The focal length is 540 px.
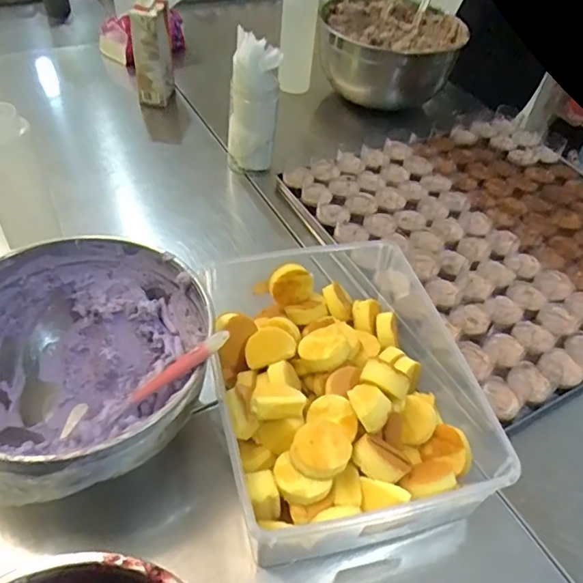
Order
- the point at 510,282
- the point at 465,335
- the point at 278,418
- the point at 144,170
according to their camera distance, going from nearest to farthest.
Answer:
the point at 278,418
the point at 465,335
the point at 510,282
the point at 144,170

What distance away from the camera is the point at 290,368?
2.186 feet

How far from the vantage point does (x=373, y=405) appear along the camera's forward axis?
585 millimetres

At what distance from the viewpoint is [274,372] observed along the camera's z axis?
658 millimetres

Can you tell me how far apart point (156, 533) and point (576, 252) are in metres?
0.797

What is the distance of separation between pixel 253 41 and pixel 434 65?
472 mm

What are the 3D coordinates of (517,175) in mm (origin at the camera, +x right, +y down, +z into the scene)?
(447, -231, 1075)

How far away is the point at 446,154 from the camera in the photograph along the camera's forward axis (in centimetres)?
109.3

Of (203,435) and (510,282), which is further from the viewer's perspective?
(510,282)

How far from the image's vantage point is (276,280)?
719 millimetres

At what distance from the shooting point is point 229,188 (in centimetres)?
106.3

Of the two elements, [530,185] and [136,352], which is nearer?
[136,352]

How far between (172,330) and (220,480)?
22.3cm

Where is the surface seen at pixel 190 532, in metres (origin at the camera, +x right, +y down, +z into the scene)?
(-0.136, 0.323, 0.729)

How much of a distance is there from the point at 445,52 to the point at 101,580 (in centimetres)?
114.1

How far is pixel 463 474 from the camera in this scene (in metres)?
0.613

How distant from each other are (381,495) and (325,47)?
958 mm

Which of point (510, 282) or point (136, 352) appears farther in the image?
point (510, 282)

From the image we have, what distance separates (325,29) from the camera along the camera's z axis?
115.7 cm

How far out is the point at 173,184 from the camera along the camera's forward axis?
3.428 feet

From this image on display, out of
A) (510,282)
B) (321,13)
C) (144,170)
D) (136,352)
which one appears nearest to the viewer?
(136,352)

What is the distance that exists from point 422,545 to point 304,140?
1.041 m

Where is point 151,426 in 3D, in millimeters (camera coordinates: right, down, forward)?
(-132, 127, 513)
